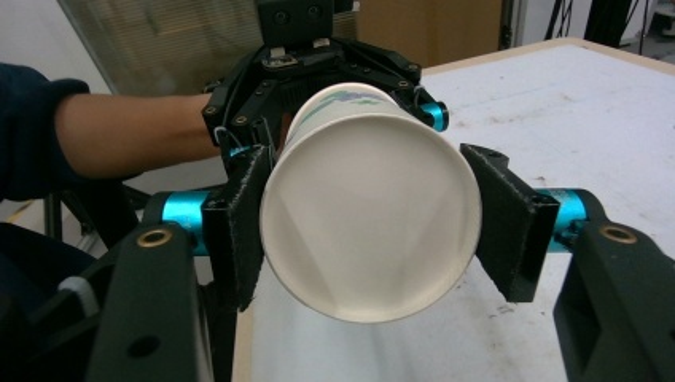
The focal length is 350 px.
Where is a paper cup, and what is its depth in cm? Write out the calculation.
Position in the image: (371, 207)
Endpoints: (278, 165), (469, 260)
Size in pixels = √((469 - 278)² + (260 - 165)²) = 213 px
Real size ≈ 5.3 cm
Distance from the camera = focal length × real size / size in pixels = 350 × 5.3 / 213 = 8.7 cm
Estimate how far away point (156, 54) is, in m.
1.976
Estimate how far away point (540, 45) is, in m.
0.576
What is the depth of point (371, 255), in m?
0.086
